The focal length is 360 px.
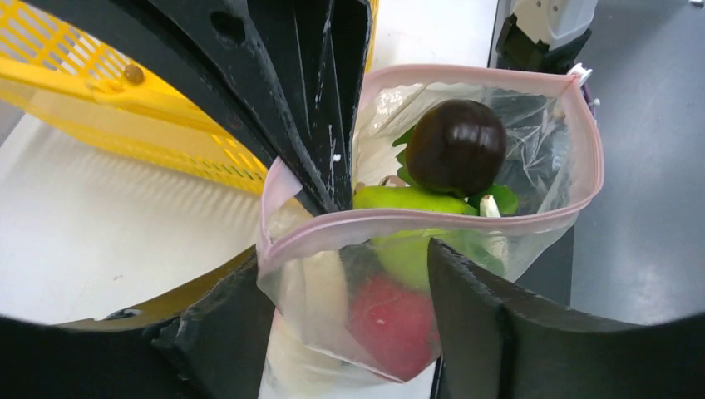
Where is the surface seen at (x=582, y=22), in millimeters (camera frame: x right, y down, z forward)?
(244, -200, 374)

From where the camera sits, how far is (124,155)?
52.6 centimetres

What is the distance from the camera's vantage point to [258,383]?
11.6cm

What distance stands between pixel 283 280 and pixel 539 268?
40.0 cm

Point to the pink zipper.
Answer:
[432, 218]

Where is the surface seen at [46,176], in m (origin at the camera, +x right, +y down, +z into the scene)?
(-0.472, -0.045, 0.524)

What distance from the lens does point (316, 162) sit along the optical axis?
0.123 meters

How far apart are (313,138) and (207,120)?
15.9 centimetres

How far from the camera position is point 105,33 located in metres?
0.080

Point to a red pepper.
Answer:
(392,322)

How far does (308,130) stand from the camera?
0.385ft

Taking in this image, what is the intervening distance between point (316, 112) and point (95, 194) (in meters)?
0.534

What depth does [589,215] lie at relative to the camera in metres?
0.461

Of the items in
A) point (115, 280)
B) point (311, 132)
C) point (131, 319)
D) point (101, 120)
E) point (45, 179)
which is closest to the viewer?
point (131, 319)

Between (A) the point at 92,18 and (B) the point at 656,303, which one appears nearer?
(A) the point at 92,18

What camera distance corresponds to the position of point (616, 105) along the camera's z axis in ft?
1.716

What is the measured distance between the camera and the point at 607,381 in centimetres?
4.6

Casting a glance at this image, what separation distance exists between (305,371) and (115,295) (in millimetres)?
271

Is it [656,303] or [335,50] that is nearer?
[335,50]
